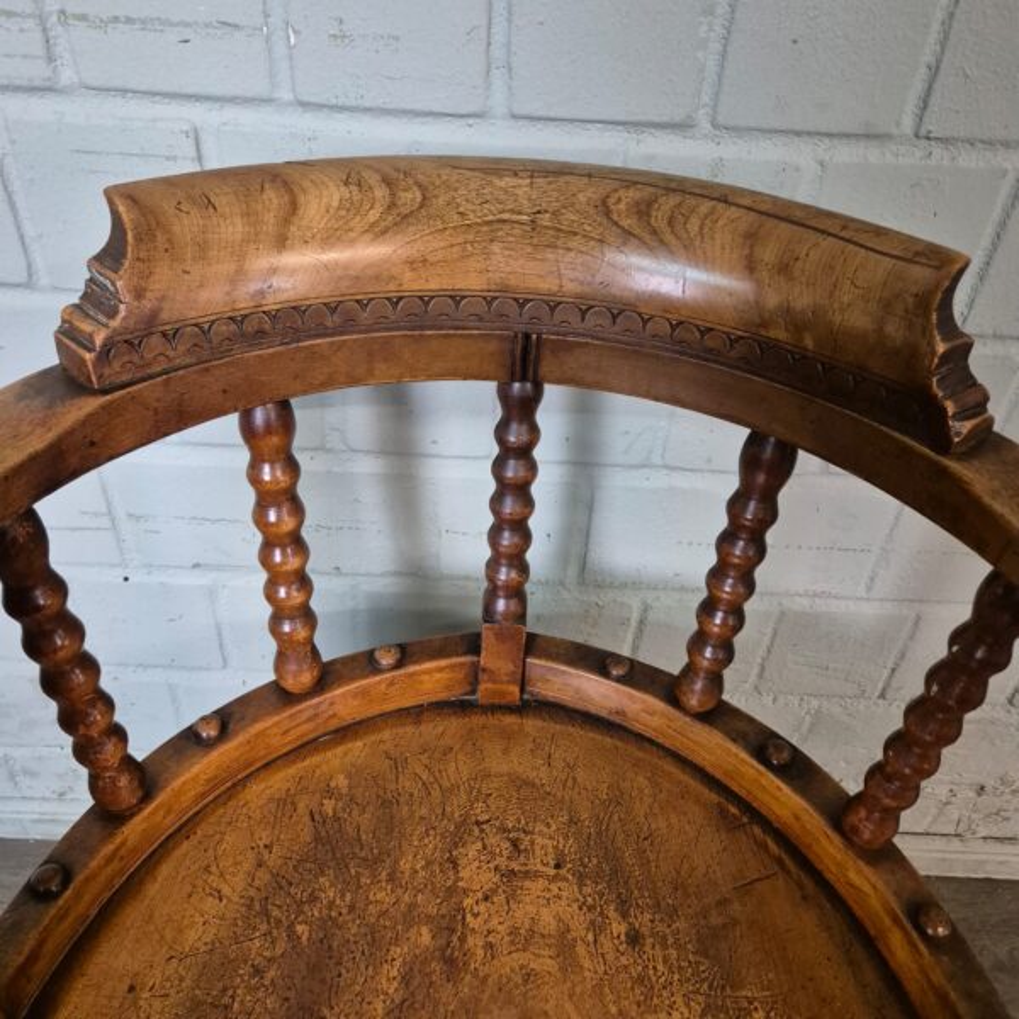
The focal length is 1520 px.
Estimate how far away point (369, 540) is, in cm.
106.5
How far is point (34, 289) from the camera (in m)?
0.921
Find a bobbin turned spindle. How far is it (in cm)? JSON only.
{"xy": [282, 540], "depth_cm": 78.8}
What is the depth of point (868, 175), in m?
0.866
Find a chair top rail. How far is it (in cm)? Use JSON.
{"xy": [527, 281], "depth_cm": 71.9}
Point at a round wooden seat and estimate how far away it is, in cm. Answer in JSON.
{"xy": [476, 890], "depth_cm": 78.5}
